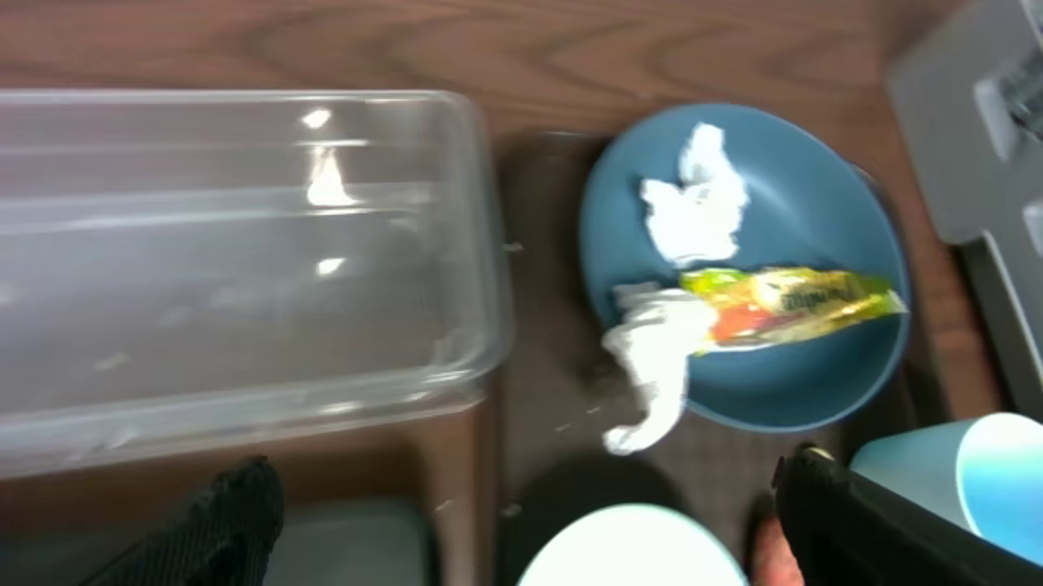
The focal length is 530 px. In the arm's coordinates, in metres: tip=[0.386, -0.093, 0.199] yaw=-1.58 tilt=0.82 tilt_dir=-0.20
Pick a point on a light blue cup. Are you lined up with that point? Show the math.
Light blue cup: pixel (957, 485)
Going straight down, the gripper lands at: (447, 481)
Offset right in the image ≈ 0.229 m
Offset up in the image ≈ -0.002 m
Image right, in the arm's axes = (cos(yaw), sin(yaw)) = (cos(-1.58), sin(-1.58)) = (-0.009, -1.000)
Image up, in the arm's axes = (-sin(yaw), cos(yaw)) = (1.000, -0.009)
Move = offset right × image right + offset up × image up = 0.229 × (-0.009, -1.000) + (-0.002) × (1.000, -0.009) = (-0.004, -0.229) m
New position = tip + move = (0.386, -0.093) + (-0.004, -0.229) = (0.382, -0.322) m
Distance to move = √((-0.004)² + (-0.229)²) = 0.229 m
Lined up (within 0.02 m)? 0.229 ≥ 0.02, so no
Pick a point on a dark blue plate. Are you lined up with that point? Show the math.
Dark blue plate: pixel (787, 388)
Going straight down, the gripper lands at: (447, 481)
Offset right in the image ≈ 0.200 m
Offset up in the image ≈ 0.054 m
Image right, in the arm's axes = (cos(yaw), sin(yaw)) = (cos(-1.58), sin(-1.58)) = (-0.009, -1.000)
Image up, in the arm's axes = (-sin(yaw), cos(yaw)) = (1.000, -0.009)
Move = offset right × image right + offset up × image up = 0.200 × (-0.009, -1.000) + 0.054 × (1.000, -0.009) = (0.052, -0.200) m
New position = tip + move = (0.386, -0.093) + (0.052, -0.200) = (0.438, -0.293) m
Distance to move = √(0.052² + (-0.200)²) = 0.207 m
Lined up (within 0.02 m)? 0.207 ≥ 0.02, so no
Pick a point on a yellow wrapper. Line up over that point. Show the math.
Yellow wrapper: pixel (779, 306)
Going straight down, the gripper lands at: (447, 481)
Offset right in the image ≈ 0.202 m
Offset up in the image ≈ 0.106 m
Image right, in the arm's axes = (cos(yaw), sin(yaw)) = (cos(-1.58), sin(-1.58)) = (-0.009, -1.000)
Image up, in the arm's axes = (-sin(yaw), cos(yaw)) = (1.000, -0.009)
Move = offset right × image right + offset up × image up = 0.202 × (-0.009, -1.000) + 0.106 × (1.000, -0.009) = (0.104, -0.203) m
New position = tip + move = (0.386, -0.093) + (0.104, -0.203) = (0.490, -0.296) m
Distance to move = √(0.104² + (-0.203)²) = 0.228 m
Lined up to begin with (within 0.02 m)? 0.228 ≥ 0.02, so no
